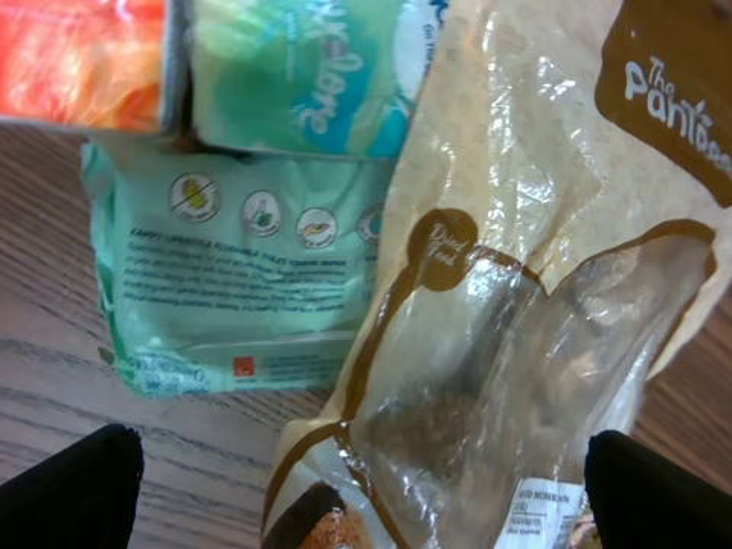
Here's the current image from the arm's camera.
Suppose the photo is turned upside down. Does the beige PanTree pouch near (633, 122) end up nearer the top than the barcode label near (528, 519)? no
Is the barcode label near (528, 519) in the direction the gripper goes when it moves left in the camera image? no
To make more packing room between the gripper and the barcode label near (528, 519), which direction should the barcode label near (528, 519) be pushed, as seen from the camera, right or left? right
